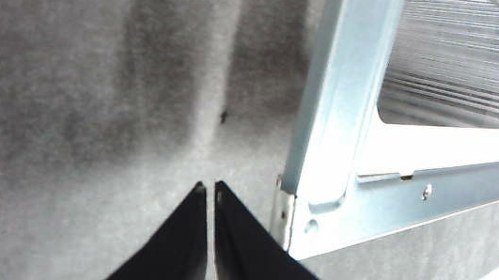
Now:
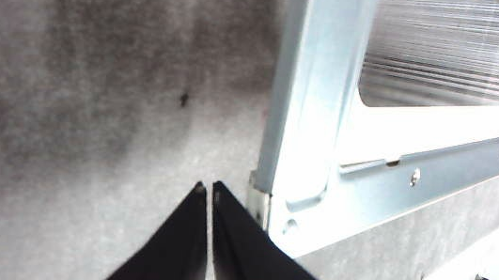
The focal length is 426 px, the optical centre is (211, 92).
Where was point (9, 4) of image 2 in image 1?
[86, 30]
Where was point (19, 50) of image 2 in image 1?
[91, 69]
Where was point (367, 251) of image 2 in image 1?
[387, 271]
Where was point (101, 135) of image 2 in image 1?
[151, 146]
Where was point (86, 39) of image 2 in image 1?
[145, 61]
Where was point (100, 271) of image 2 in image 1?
hidden
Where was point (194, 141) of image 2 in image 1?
[231, 155]
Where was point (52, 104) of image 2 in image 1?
[113, 117]
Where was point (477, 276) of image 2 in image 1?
out of view
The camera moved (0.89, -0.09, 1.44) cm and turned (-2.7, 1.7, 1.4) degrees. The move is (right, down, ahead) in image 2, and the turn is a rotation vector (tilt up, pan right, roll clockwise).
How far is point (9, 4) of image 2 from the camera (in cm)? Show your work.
Match in image 1: (86, 30)
Lens distortion: small
Without the rotation = (86, 30) rotated by (2.7, -1.7, -1.4) degrees = (69, 12)
Disparity in x = 69 - 9 = 60 px
Pixels from centre = 69 - 211 = -142 px
Depth = (focal length × move right - pixels from centre × move ahead) / disparity = (426 × 0.89 - (-142) × 1.44) / 60 = (379.14 - (-204.48)) / 60 = 583.62 / 60 = 9.7 cm
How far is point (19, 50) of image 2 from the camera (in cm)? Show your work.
Match in image 1: (91, 69)
Lens distortion: small
Without the rotation = (91, 69) rotated by (2.7, -1.7, -1.4) degrees = (76, 52)
Disparity in x = 76 - 19 = 57 px
Pixels from centre = 76 - 211 = -135 px
Depth = (focal length × move right - pixels from centre × move ahead) / disparity = (426 × 0.89 - (-135) × 1.44) / 57 = (379.14 - (-194.4)) / 57 = 573.54 / 57 = 10.1 cm
